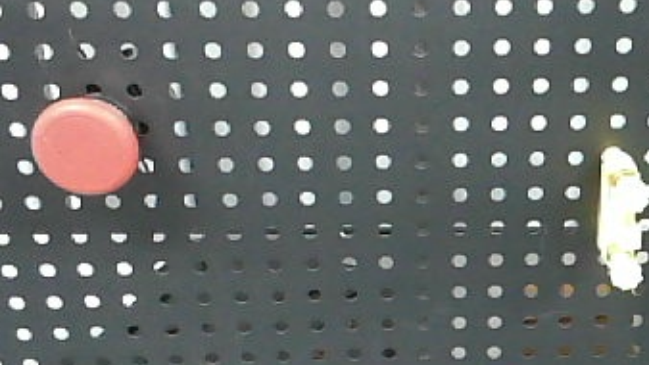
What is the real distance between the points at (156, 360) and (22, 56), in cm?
14.2
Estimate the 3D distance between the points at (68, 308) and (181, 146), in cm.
9.6
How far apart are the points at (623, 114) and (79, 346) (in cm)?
25.7
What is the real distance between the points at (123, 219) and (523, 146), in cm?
16.7
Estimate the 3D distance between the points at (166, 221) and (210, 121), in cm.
4.9
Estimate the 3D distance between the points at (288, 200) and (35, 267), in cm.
11.4
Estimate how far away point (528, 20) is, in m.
0.361
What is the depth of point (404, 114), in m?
0.378
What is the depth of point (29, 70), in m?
0.365
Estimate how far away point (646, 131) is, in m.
0.382
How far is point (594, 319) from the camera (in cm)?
42.0
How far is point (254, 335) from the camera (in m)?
0.419
